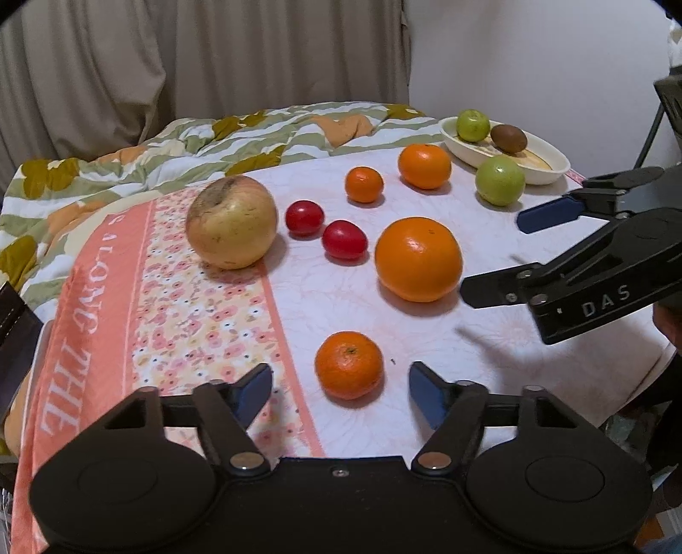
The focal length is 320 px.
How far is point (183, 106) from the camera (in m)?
1.072
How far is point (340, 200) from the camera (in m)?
0.303
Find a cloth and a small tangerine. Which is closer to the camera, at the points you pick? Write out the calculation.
Cloth: pixel (299, 306), depth ≈ 21.2 cm
Small tangerine: pixel (349, 364), depth ≈ 15.2 cm
Comparison: 15.2 < 21.2
Answer: small tangerine
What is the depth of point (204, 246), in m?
0.202
